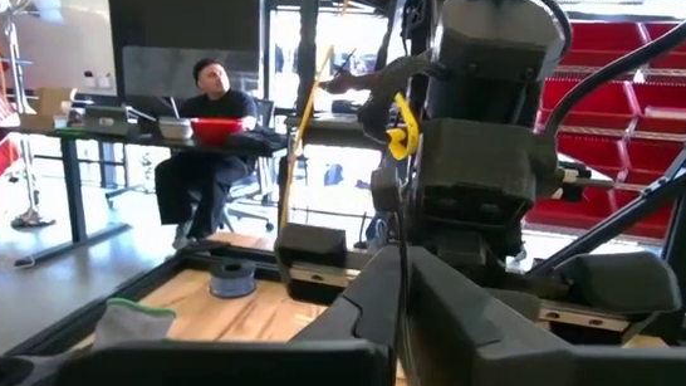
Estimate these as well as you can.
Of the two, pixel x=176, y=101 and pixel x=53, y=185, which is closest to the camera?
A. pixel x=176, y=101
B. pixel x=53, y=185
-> A.
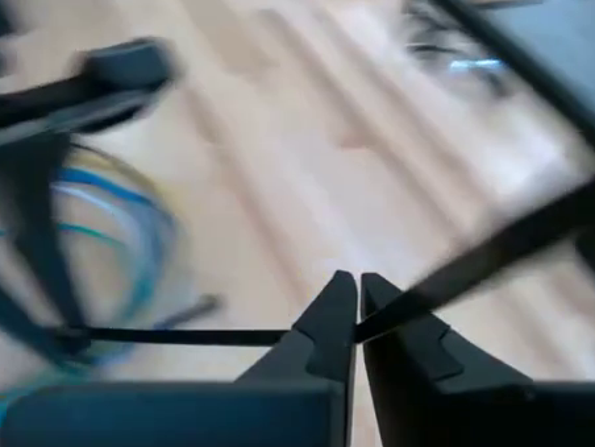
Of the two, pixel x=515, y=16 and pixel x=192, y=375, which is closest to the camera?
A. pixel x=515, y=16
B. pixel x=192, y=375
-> B.
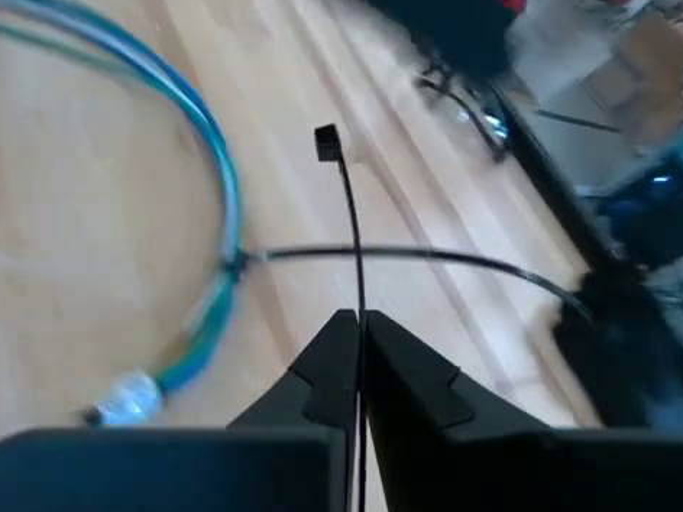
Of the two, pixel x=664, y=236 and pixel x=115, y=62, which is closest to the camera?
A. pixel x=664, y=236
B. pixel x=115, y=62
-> B.
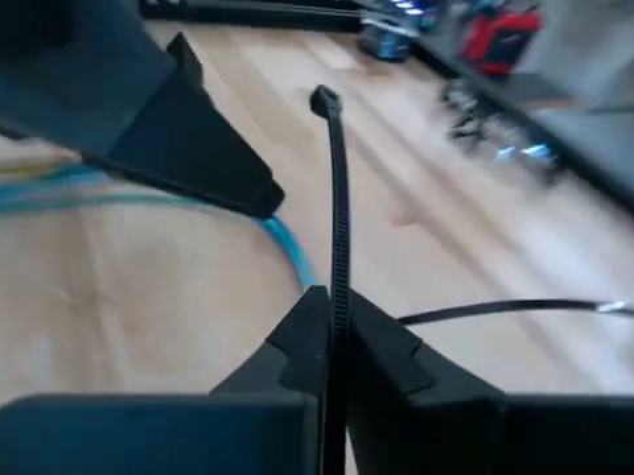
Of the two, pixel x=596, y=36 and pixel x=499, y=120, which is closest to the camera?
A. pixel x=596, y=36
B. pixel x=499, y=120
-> B.
